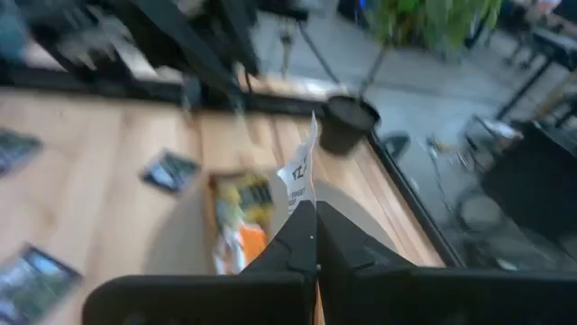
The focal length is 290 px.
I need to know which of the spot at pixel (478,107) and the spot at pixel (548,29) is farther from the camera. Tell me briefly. It's the spot at pixel (478,107).
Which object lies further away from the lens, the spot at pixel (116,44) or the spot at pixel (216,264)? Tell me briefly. the spot at pixel (216,264)
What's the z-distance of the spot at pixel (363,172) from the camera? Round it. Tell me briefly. Estimated at 0.61 meters.
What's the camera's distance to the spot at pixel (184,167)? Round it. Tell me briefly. The depth is 0.48 meters.
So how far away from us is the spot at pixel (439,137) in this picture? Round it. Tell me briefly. Maybe 2.71 meters.
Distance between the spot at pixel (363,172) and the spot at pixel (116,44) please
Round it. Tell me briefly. They're about 0.51 meters apart.
